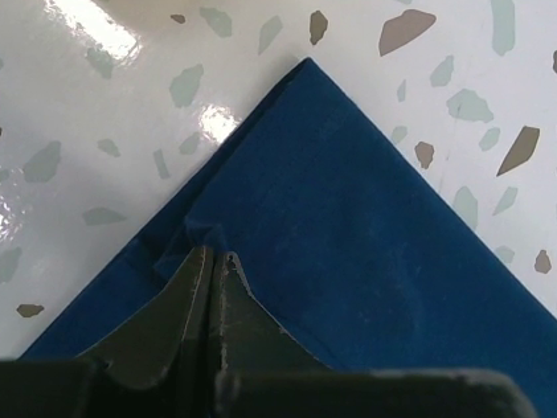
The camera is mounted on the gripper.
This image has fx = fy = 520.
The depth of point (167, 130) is eighteen centimetres.
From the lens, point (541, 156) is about twenty-three centimetres away.
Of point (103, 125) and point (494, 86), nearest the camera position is point (103, 125).
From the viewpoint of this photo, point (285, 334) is nine centimetres away.
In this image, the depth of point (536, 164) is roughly twenty-three centimetres.
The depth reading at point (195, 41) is eighteen centimetres.
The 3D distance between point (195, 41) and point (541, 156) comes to sixteen centimetres.
